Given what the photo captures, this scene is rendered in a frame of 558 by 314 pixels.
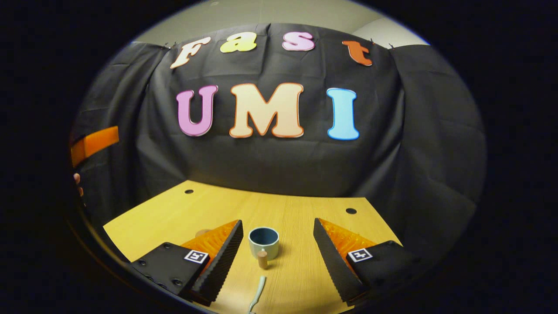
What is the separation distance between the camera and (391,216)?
0.613 m

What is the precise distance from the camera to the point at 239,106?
24.63 inches

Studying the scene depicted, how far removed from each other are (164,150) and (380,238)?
1134 millimetres

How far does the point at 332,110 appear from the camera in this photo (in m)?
0.600

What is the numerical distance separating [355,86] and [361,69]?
0.165 meters

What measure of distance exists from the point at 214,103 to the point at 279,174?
54.5 cm

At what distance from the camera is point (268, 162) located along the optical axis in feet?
2.255

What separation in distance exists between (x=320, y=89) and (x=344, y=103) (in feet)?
0.458

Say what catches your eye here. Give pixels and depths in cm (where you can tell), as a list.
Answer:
- wooden desktop (301, 209): 55.8 cm
- pale toothbrush (258, 294)
- blue-grey cup (263, 242): 33.5 cm

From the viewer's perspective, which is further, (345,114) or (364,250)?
(345,114)

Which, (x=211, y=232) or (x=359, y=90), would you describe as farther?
(x=359, y=90)

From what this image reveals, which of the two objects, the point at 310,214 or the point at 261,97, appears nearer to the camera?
the point at 310,214

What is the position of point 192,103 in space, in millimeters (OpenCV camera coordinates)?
(-473, -354, 590)

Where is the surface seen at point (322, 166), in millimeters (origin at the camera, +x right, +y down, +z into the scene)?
(211, 32, 660)

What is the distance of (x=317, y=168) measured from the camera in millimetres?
665

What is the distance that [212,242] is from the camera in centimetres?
8.6

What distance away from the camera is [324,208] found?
21.95 inches

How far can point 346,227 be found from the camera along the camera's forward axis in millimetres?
406
